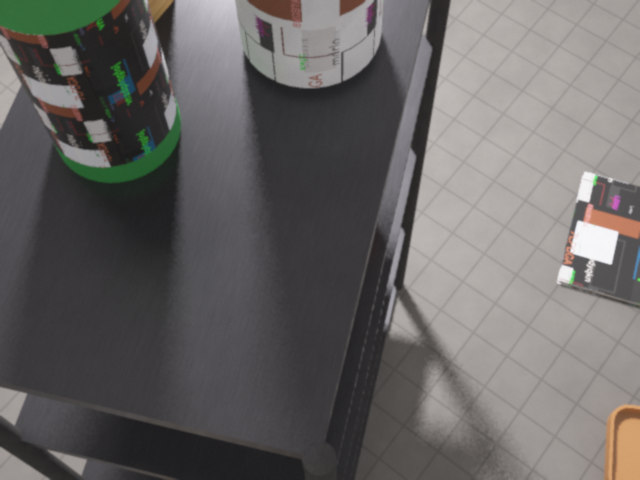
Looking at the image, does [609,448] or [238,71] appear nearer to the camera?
[238,71]

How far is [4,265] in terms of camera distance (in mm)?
414

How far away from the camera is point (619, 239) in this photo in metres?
1.097

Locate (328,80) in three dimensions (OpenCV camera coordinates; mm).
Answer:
(4, -80, 444)

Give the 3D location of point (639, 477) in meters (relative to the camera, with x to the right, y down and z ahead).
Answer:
(0.352, 0.262, 0.978)

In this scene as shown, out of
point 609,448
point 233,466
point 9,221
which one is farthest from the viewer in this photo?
point 609,448

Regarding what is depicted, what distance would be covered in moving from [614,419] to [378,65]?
691mm

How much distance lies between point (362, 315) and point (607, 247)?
62.2cm

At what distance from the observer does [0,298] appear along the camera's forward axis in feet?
1.336

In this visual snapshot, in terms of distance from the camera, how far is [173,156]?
1.438 feet

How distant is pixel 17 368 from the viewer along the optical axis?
15.44 inches

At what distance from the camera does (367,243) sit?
0.416 meters

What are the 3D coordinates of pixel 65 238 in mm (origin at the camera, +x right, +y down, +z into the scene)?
(-120, -1, 420)

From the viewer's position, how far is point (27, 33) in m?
0.332

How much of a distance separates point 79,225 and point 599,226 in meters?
0.825

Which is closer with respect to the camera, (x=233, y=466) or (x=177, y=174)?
(x=177, y=174)

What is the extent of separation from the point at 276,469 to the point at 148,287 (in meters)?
0.170

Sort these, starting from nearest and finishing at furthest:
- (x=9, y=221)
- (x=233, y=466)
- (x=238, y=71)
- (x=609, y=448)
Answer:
(x=9, y=221) → (x=238, y=71) → (x=233, y=466) → (x=609, y=448)

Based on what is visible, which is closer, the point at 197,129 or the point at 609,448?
the point at 197,129

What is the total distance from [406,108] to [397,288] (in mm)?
472

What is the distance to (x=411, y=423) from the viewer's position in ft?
3.320

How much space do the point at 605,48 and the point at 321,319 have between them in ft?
3.197

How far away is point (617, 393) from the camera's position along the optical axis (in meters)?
1.022
